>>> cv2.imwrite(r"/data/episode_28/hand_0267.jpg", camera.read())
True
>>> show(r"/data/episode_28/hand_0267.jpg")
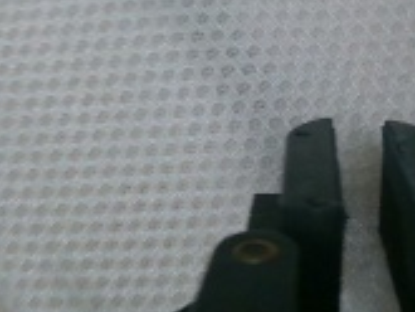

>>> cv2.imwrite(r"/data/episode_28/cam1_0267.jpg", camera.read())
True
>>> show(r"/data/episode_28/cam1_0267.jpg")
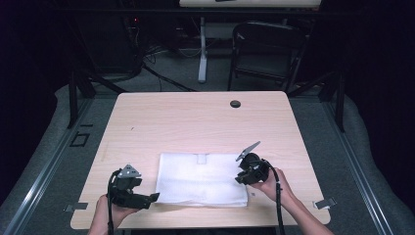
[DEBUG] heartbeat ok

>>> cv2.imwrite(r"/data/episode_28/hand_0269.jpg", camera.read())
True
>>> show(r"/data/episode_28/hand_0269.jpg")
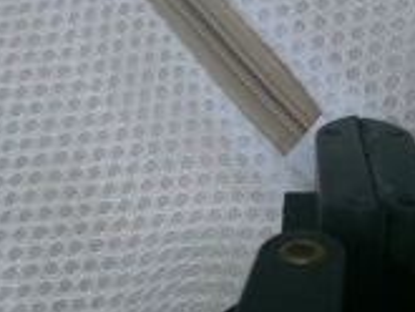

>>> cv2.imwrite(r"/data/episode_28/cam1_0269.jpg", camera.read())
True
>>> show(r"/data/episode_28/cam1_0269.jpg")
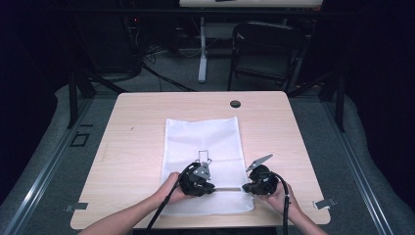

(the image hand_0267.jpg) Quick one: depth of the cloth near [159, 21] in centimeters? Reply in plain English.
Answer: The distance from the camera to the cloth near [159, 21] comes out to 13.5 centimetres.
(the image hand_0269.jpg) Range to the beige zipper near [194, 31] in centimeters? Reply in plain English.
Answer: The image puts the beige zipper near [194, 31] at a depth of 12.8 centimetres.
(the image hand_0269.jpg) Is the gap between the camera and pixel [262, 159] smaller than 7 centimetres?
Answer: No
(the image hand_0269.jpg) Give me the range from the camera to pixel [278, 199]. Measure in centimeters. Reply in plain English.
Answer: Along the camera's viewing axis, pixel [278, 199] is 9.9 centimetres out.
